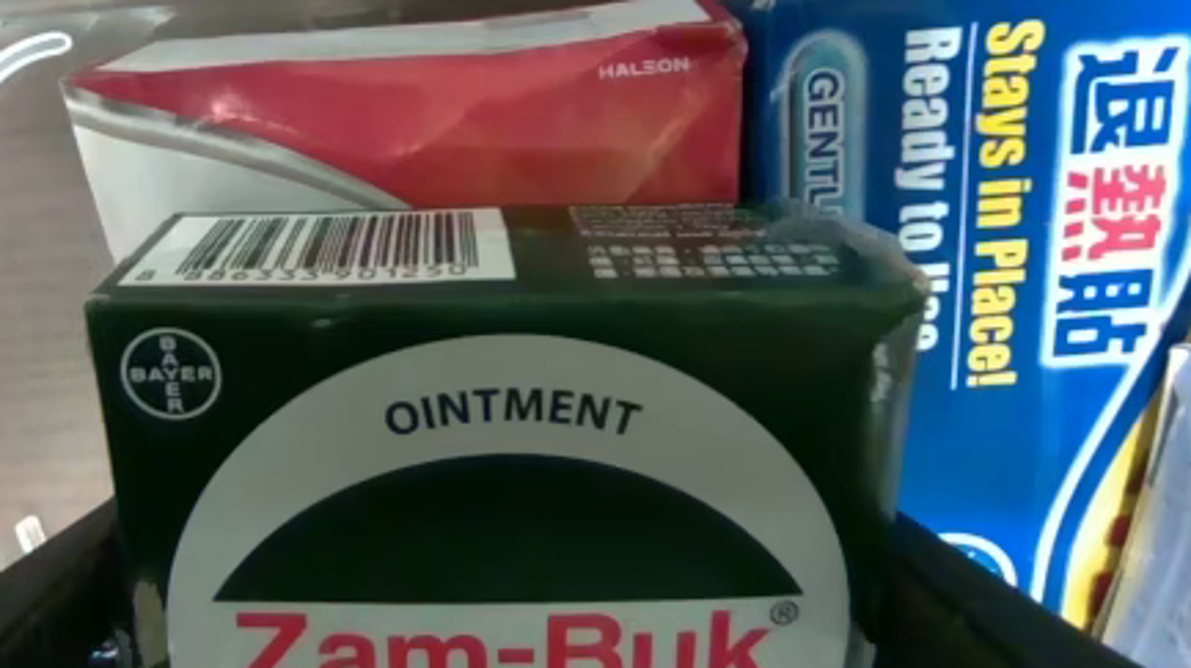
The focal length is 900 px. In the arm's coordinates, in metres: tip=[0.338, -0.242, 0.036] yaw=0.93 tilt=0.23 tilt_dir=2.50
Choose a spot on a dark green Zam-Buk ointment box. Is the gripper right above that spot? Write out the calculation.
Dark green Zam-Buk ointment box: at (504, 463)
Where the gripper would land: (457, 532)
Error right in the picture ≈ 0.003 m
Error up in the picture ≈ 0.021 m
Picture right, in the arm's axes = (cos(yaw), sin(yaw)) = (cos(0.93), sin(0.93)) = (0.598, 0.802)
Picture up, in the arm's axes = (-sin(yaw), cos(yaw)) = (-0.802, 0.598)
Move = error right × picture right + error up × picture up = 0.003 × (0.598, 0.802) + 0.021 × (-0.802, 0.598) = (-0.015, 0.015) m
Goal = tip + move = (0.338, -0.242) + (-0.015, 0.015) = (0.323, -0.227) m
Length of the move = √((-0.015)² + 0.015²) = 0.021 m
Lined up (within 0.02 m)? 0.021 ≥ 0.02, so no
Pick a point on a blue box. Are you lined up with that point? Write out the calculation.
Blue box: at (1068, 273)
Where the gripper would land: (457, 532)
Error right in the picture ≈ 0.066 m
Error up in the picture ≈ 0.027 m
Picture right, in the arm's axes = (cos(yaw), sin(yaw)) = (cos(0.93), sin(0.93)) = (0.598, 0.802)
Picture up, in the arm's axes = (-sin(yaw), cos(yaw)) = (-0.802, 0.598)
Move = error right × picture right + error up × picture up = 0.066 × (0.598, 0.802) + 0.027 × (-0.802, 0.598) = (0.018, 0.069) m
Goal = tip + move = (0.338, -0.242) + (0.018, 0.069) = (0.356, -0.173) m
Length of the move = √(0.018² + 0.069²) = 0.071 m
Lined up (within 0.02 m)? 0.071 ≥ 0.02, so no
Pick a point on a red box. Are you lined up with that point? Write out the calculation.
Red box: at (411, 119)
Where the gripper would land: (457, 532)
Error right in the picture ≈ -0.005 m
Error up in the picture ≈ 0.044 m
Picture right, in the arm's axes = (cos(yaw), sin(yaw)) = (cos(0.93), sin(0.93)) = (0.598, 0.802)
Picture up, in the arm's axes = (-sin(yaw), cos(yaw)) = (-0.802, 0.598)
Move = error right × picture right + error up × picture up = -0.005 × (0.598, 0.802) + 0.044 × (-0.802, 0.598) = (-0.038, 0.022) m
Goal = tip + move = (0.338, -0.242) + (-0.038, 0.022) = (0.300, -0.220) m
Length of the move = √((-0.038)² + 0.022²) = 0.044 m
Lined up (within 0.02 m)? 0.044 ≥ 0.02, so no
